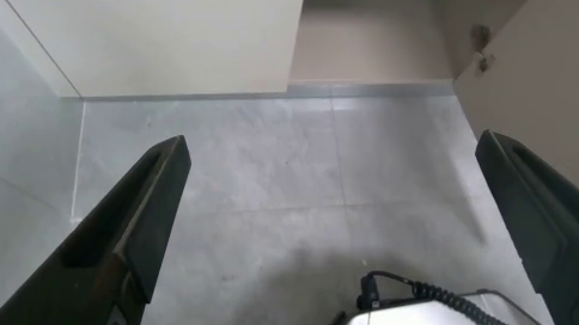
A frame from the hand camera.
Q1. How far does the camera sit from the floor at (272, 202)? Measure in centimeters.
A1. 82.6 cm

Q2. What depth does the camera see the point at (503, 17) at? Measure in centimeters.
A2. 66.8 cm

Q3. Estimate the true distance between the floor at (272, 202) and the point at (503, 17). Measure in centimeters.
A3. 56.7 cm

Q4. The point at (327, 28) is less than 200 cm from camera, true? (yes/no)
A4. yes

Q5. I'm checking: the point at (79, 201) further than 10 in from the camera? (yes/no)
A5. yes

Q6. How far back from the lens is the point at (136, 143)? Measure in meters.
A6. 0.839 m

